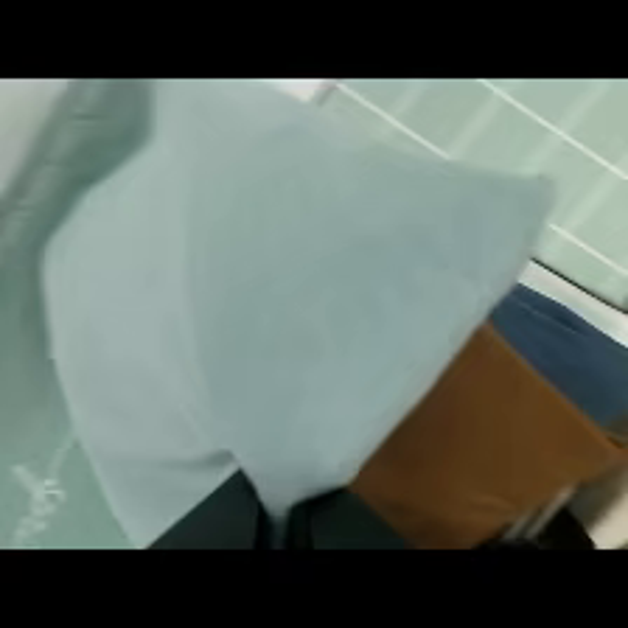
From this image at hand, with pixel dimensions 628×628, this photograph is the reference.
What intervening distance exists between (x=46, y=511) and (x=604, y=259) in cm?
46.8

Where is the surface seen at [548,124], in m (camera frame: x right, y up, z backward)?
(0.192, 0.157, -0.451)

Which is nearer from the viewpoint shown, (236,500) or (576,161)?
(236,500)

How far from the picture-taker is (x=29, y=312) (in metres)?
0.48

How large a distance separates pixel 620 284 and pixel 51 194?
1.377 feet

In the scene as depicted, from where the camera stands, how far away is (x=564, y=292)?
1.560ft

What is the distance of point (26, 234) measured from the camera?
0.47m

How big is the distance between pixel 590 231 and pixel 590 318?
0.209 feet

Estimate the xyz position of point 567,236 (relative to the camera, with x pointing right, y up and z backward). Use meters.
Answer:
(0.214, 0.081, -0.466)

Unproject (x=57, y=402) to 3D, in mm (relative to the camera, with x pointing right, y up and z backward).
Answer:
(-167, -41, -499)

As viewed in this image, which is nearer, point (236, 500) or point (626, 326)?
point (236, 500)

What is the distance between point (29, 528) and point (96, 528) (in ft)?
0.17

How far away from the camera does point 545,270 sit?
18.63 inches

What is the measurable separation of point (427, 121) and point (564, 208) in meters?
0.12

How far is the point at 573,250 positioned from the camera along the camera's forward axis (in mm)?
468

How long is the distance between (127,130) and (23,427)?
0.785ft

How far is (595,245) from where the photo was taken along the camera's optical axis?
1.529ft

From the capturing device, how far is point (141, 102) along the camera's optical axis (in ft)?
1.49

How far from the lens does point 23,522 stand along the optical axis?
20.40 inches

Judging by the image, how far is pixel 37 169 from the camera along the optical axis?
1.521 feet

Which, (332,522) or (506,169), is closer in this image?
(332,522)
